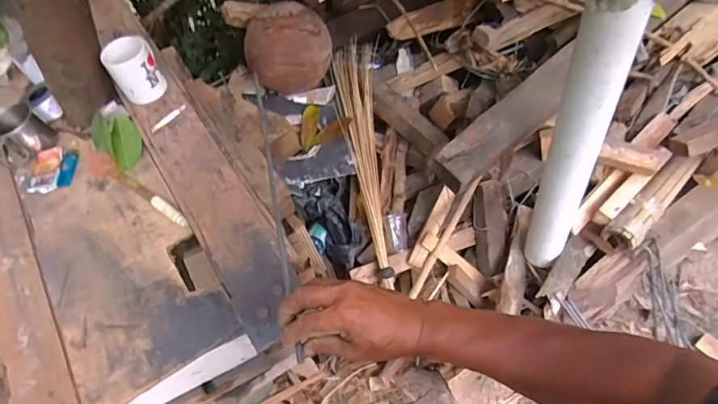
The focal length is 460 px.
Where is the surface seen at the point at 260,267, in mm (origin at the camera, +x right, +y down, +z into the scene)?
(-146, 96, 675)

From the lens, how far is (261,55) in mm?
1130

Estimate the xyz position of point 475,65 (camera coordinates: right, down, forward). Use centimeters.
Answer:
(30.1, -35.1, 117.5)

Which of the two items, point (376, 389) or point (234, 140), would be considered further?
point (376, 389)

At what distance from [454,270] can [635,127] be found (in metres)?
0.627

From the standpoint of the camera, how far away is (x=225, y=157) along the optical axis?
788 millimetres

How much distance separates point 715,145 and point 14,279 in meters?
1.484

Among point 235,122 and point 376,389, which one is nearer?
point 235,122

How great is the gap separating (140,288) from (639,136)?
1203mm

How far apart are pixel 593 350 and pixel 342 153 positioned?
841 millimetres

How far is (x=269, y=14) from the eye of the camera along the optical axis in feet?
3.687

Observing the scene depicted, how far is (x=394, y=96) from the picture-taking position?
119.8 centimetres

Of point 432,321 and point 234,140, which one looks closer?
point 432,321

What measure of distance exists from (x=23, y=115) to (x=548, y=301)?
46.26 inches

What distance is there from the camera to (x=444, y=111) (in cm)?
116.3

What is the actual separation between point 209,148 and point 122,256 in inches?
9.02

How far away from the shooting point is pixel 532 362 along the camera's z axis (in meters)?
0.422

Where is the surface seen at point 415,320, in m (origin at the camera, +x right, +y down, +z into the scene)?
(0.057, 0.120, 0.462)

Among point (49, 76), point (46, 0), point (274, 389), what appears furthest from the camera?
point (274, 389)

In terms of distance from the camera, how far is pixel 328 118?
120.3 cm

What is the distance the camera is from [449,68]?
1.213 meters

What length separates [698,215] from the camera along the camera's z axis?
1.076 meters

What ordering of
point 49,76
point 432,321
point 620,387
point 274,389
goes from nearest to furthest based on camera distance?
1. point 620,387
2. point 432,321
3. point 49,76
4. point 274,389
